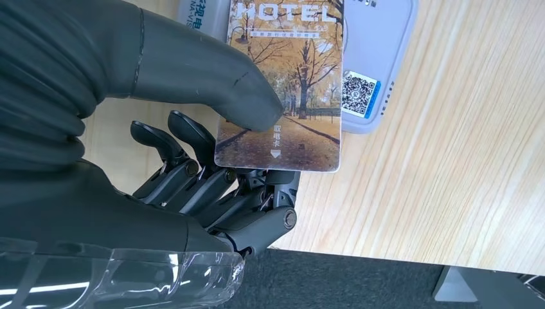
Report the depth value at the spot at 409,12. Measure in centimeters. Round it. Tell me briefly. Somewhere near 16 centimetres.
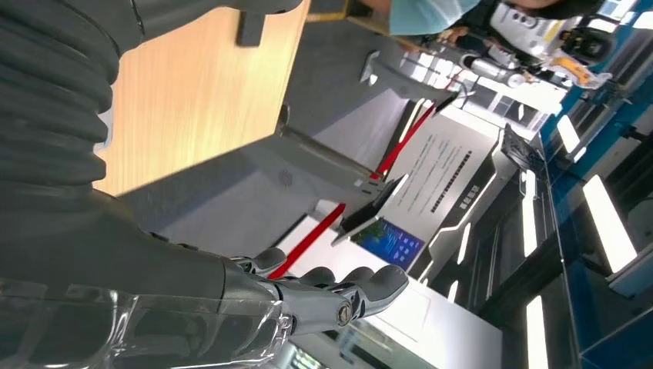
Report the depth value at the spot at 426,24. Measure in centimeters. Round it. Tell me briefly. Somewhere near 94 centimetres.
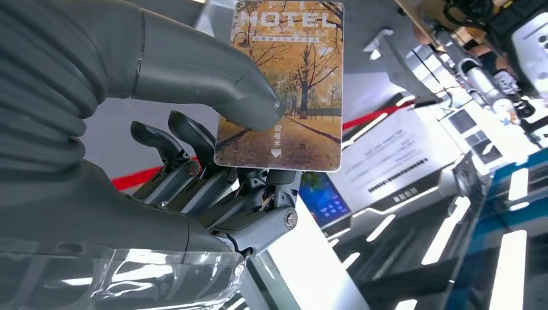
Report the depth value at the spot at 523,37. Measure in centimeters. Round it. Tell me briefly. Somewhere near 133 centimetres.
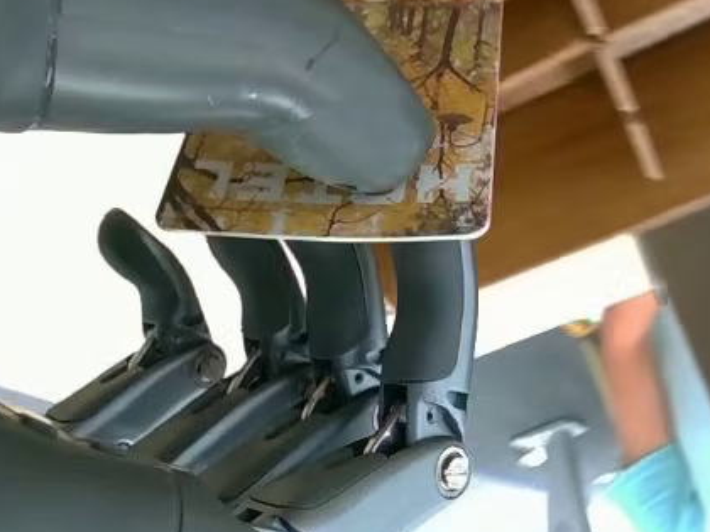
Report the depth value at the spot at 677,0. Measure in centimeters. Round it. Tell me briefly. Somewhere near 19 centimetres.
